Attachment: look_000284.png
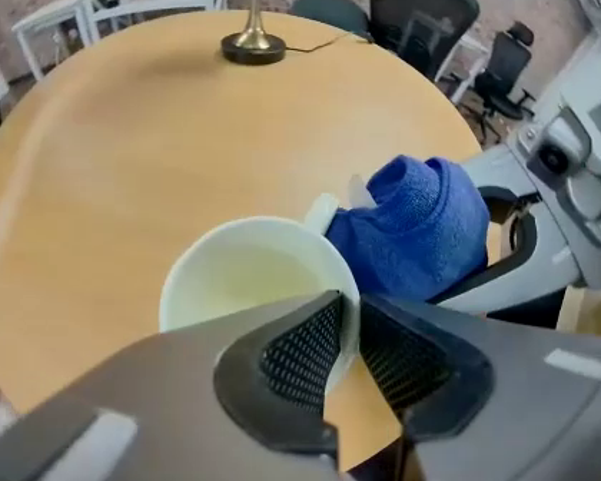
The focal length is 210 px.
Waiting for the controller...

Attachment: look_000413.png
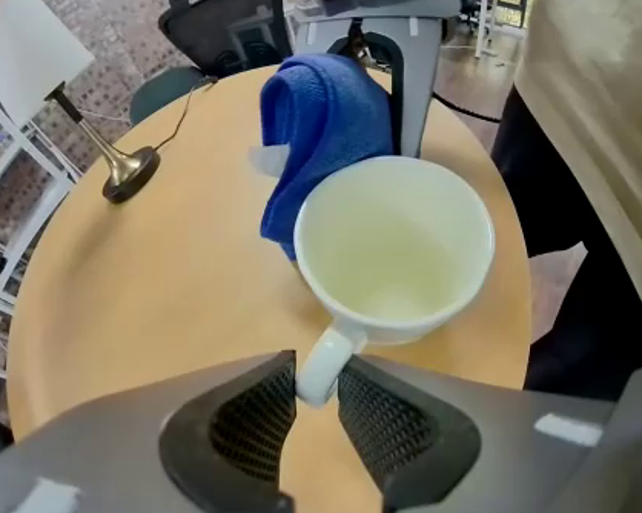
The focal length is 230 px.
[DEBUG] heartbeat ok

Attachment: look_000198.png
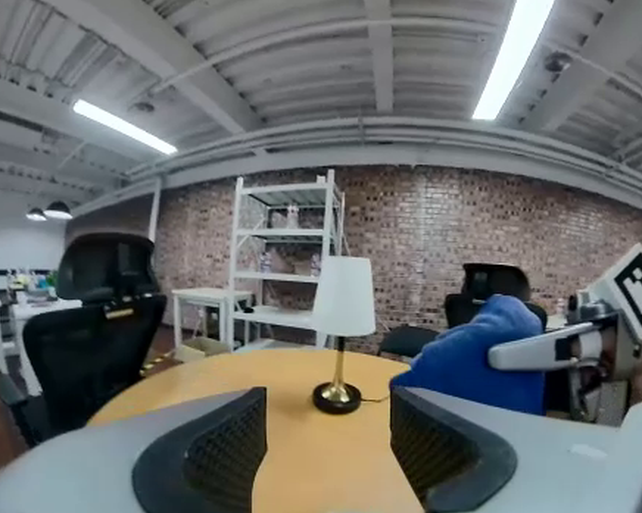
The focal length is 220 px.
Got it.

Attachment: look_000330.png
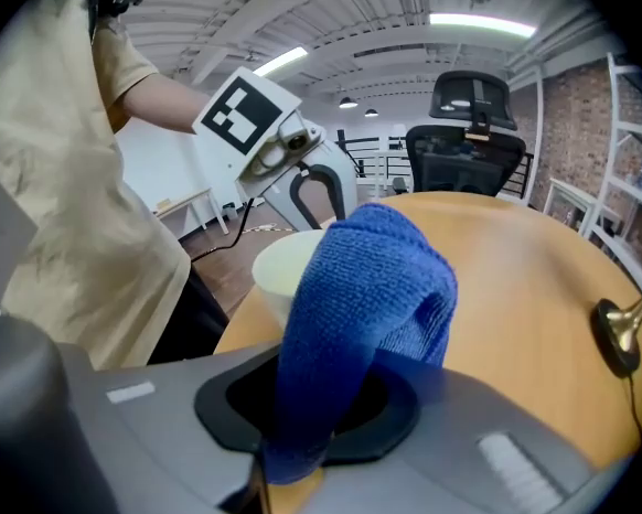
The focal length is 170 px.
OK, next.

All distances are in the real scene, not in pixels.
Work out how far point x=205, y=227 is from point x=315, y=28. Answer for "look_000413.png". About 8.7 inches.
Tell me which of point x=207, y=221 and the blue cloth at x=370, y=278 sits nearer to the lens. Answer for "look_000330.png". The blue cloth at x=370, y=278.
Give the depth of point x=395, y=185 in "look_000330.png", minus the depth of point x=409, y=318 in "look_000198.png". -49.3 inches.
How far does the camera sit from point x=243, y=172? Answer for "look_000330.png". About 6.0 inches.
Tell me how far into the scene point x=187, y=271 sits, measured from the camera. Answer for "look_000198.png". About 118.6 inches.
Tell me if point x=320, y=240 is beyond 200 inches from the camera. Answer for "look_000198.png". No.
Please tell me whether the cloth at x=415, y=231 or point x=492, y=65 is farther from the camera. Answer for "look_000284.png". Point x=492, y=65.
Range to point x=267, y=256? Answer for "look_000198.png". About 84.6 inches.
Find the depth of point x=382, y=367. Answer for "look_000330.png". About 2.6 inches.
